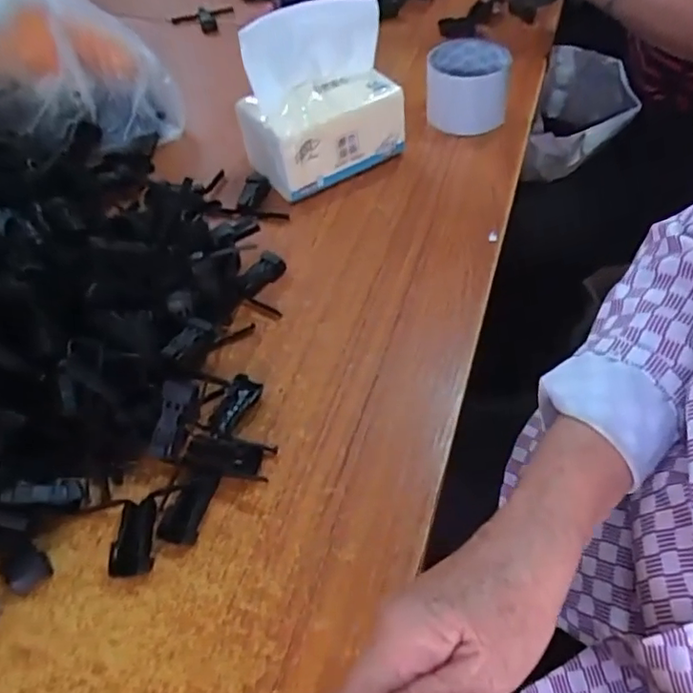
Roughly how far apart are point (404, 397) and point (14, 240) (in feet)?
0.922

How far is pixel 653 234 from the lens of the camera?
33.2 cm

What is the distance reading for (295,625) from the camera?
313 millimetres

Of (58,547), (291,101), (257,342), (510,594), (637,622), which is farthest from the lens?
(291,101)

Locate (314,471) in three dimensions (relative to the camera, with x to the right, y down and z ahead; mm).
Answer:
(-20, 81, 372)

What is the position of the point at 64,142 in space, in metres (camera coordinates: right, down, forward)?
(-0.283, -0.205, 0.620)

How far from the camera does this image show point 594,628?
29.8 centimetres

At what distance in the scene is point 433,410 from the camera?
39.2 cm

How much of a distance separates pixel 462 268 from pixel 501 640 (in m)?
0.327

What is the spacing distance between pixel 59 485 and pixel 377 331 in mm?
231

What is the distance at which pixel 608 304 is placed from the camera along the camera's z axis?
0.323m

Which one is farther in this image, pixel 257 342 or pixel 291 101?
pixel 291 101

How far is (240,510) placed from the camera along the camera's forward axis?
0.361m

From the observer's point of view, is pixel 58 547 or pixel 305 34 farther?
pixel 305 34

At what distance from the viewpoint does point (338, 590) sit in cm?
32.0

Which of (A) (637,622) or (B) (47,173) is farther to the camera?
(B) (47,173)

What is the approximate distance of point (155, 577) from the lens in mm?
338

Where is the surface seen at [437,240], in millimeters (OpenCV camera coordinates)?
(82, -94, 509)

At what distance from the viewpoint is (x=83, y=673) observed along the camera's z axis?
0.310 metres

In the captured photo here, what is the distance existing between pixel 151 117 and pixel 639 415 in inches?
22.84

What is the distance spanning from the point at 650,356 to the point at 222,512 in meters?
0.263

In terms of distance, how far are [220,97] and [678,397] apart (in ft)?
2.301

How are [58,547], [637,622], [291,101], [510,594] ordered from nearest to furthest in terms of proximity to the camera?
[510,594]
[637,622]
[58,547]
[291,101]
